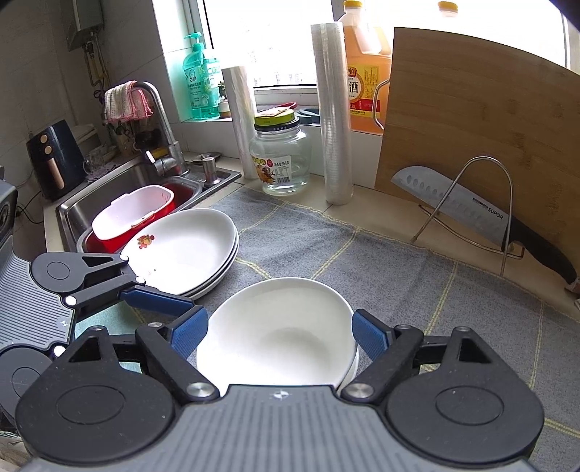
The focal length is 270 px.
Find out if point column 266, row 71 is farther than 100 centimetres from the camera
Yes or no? no
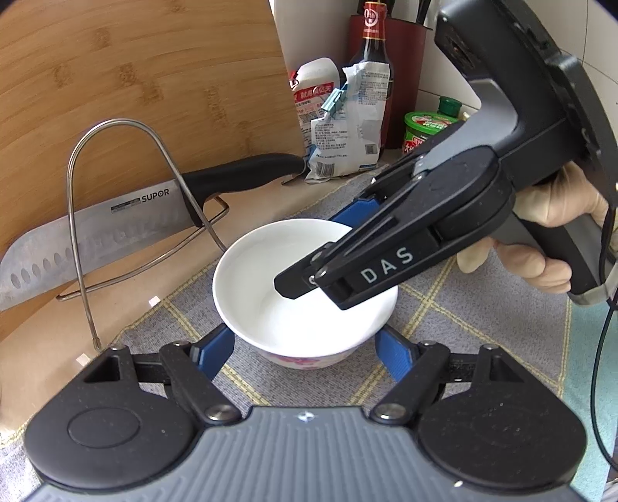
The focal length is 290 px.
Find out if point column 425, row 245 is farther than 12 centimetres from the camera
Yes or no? no
